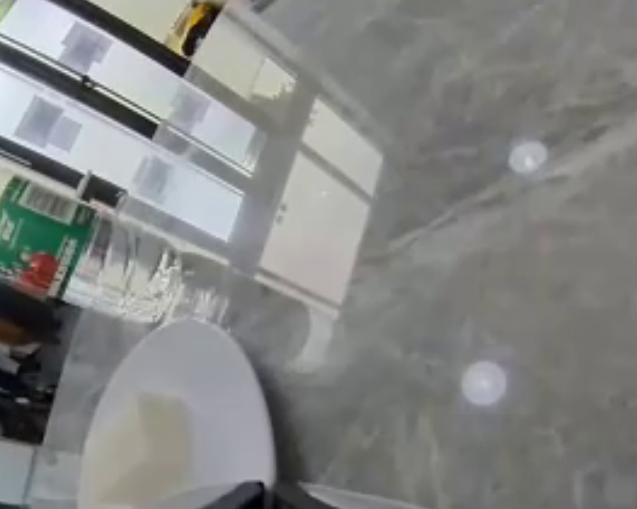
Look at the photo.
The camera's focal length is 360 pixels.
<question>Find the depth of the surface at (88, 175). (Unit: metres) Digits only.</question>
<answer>2.757</answer>
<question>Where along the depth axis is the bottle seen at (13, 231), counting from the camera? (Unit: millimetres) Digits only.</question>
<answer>164</answer>
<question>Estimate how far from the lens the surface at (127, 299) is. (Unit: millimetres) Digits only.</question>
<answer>214</answer>
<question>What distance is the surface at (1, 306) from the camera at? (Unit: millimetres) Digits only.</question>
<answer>1999</answer>
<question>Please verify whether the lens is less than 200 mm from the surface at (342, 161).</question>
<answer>yes</answer>
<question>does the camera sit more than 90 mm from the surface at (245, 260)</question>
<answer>yes</answer>
